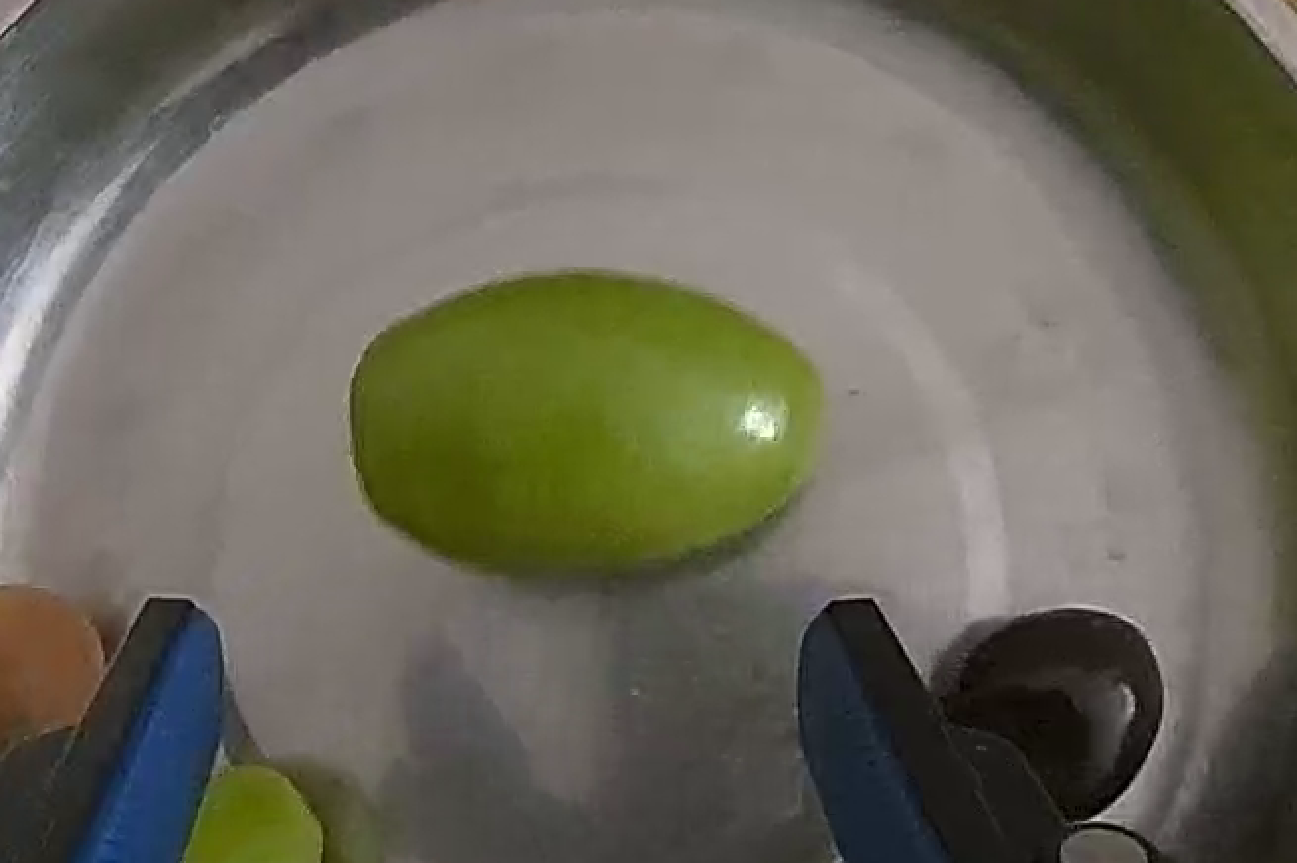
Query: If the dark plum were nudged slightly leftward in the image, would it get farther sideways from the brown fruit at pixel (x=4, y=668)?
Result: no
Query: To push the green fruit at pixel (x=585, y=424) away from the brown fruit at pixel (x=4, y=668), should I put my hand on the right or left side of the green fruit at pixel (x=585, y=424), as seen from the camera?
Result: left
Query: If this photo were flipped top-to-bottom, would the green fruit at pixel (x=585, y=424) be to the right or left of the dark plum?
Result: left
